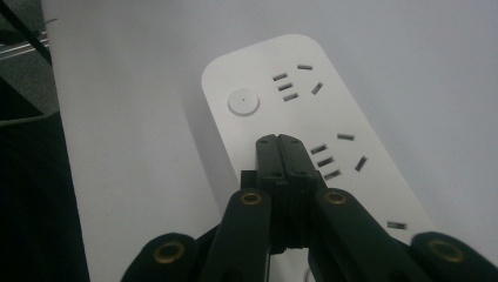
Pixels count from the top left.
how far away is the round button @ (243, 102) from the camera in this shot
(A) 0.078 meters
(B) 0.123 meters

(B)

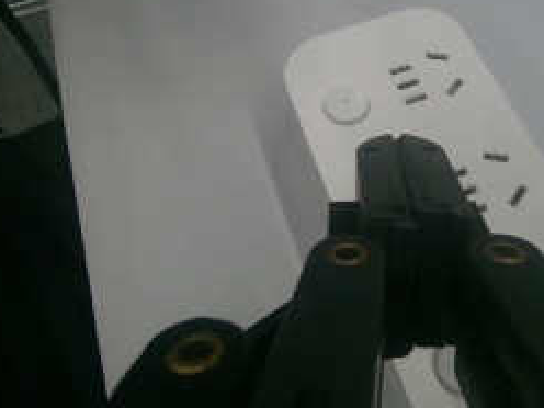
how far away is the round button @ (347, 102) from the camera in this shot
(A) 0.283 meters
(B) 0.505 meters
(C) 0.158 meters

(C)

